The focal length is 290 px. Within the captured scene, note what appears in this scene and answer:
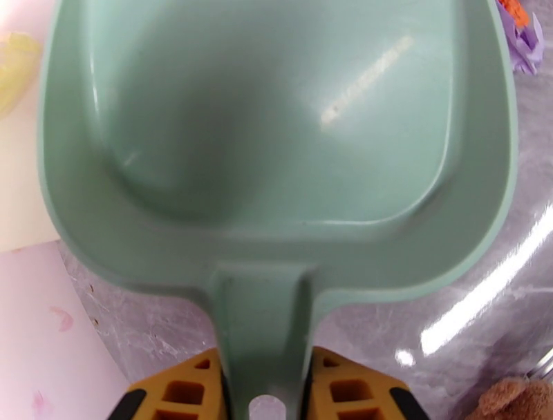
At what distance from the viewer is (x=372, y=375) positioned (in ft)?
0.224

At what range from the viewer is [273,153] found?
0.086 m

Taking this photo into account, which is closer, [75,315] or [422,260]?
[422,260]

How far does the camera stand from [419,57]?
0.228 feet

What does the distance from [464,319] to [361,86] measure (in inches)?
7.43

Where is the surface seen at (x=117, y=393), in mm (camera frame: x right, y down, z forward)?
(-277, 322, 392)

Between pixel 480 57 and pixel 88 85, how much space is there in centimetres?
13.0

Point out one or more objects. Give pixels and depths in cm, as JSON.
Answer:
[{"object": "dustpan", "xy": [276, 137], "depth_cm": 8.5}]

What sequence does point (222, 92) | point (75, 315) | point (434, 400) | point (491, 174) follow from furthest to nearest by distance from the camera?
point (75, 315), point (434, 400), point (222, 92), point (491, 174)

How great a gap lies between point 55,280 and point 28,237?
284 mm

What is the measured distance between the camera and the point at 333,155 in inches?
3.31

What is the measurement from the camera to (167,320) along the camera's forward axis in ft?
0.992

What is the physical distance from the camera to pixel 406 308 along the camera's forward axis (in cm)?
18.9

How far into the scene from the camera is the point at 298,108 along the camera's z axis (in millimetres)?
82

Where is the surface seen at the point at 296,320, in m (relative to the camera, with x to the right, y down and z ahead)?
(0.007, 0.026, 0.069)

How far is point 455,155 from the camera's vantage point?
0.075 metres

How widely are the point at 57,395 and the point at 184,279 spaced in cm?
50.3

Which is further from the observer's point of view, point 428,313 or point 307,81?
point 428,313
